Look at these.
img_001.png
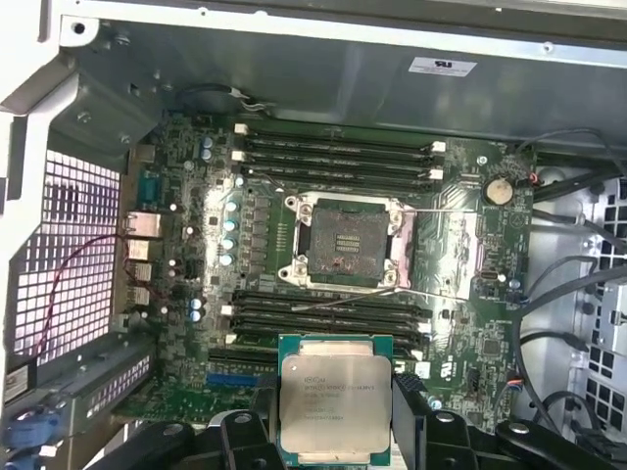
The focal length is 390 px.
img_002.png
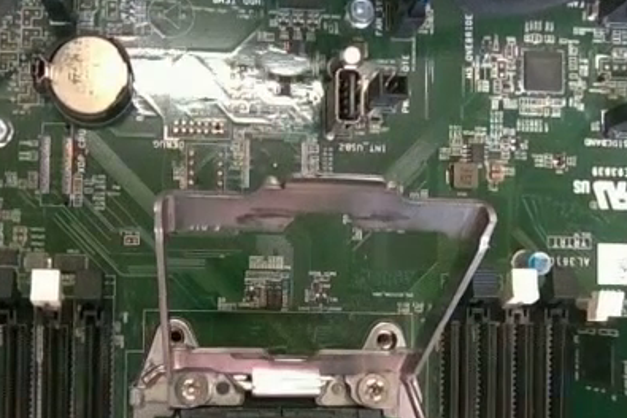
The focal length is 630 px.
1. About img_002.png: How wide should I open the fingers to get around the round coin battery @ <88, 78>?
In reality, the round coin battery @ <88, 78> is 2.2 cm wide.
